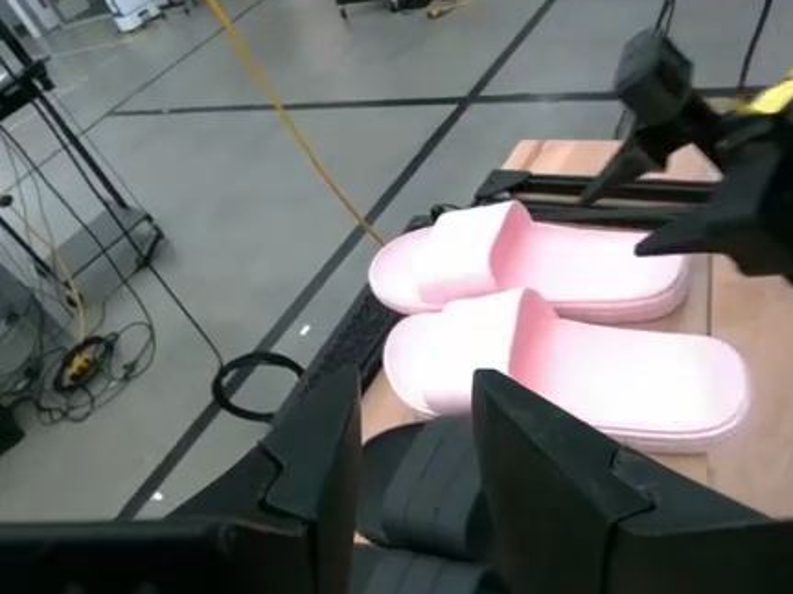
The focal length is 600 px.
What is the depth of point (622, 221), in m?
0.71
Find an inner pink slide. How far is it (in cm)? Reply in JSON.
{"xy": [486, 251], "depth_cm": 47.1}
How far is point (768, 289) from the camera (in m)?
0.60
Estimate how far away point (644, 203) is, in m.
0.73
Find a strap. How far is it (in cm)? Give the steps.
Pixel: (433, 501)
Edges: (433, 422), (433, 552)
Apparent size = 552 - 422 = 130 px
Actual size: about 7.7 cm
Depth = focal length * actual size / apparent size = 600 * 7.7 / 130 = 35.5 cm
